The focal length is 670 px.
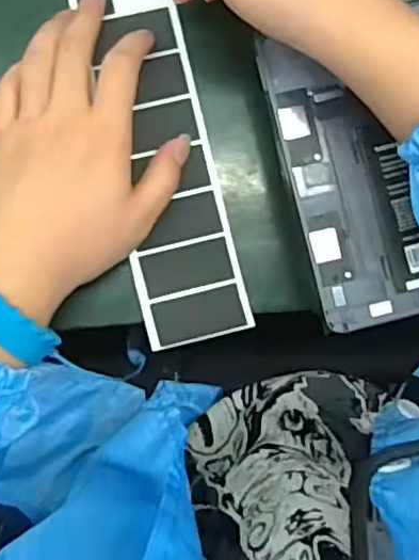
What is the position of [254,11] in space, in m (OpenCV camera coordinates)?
(0.021, -0.122, 0.297)

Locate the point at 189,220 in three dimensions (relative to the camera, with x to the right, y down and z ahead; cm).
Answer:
(-1.1, -3.4, 37.3)

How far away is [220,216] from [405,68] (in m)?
0.129

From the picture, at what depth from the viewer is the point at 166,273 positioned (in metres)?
0.370

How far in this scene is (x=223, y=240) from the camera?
1.226ft

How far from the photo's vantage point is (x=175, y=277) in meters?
0.371

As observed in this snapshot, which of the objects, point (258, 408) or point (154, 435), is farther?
point (258, 408)

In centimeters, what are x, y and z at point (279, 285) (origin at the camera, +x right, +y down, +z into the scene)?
(3.9, 0.3, 37.9)

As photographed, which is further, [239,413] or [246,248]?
[239,413]

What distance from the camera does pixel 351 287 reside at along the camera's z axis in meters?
0.356

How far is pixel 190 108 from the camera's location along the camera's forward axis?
37.2 centimetres

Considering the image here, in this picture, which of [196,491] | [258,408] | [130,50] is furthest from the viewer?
[258,408]

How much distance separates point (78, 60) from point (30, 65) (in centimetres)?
2.5

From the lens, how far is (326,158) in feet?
1.165

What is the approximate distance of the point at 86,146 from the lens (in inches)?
12.78

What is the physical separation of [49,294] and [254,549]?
0.482 ft

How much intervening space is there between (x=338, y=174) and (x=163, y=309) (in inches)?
4.71

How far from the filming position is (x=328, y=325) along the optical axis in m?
0.352

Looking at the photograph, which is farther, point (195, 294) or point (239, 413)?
point (239, 413)

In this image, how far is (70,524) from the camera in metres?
0.301

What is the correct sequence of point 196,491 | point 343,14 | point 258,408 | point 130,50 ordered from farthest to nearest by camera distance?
point 258,408
point 196,491
point 130,50
point 343,14

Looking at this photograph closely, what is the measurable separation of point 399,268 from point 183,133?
137 mm

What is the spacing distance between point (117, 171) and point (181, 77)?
0.079 metres
